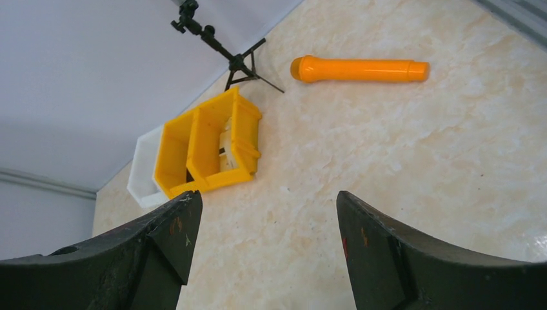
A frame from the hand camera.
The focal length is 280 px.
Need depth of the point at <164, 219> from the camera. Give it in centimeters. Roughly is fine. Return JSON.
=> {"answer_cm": 10}
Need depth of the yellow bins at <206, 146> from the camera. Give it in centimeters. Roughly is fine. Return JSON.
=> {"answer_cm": 58}
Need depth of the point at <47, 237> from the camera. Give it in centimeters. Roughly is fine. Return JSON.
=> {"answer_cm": 84}
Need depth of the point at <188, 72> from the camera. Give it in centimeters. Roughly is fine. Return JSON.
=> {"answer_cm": 73}
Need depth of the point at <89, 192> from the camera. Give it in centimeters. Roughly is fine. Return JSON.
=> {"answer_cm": 99}
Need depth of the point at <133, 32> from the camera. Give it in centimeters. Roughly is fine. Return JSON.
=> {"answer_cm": 62}
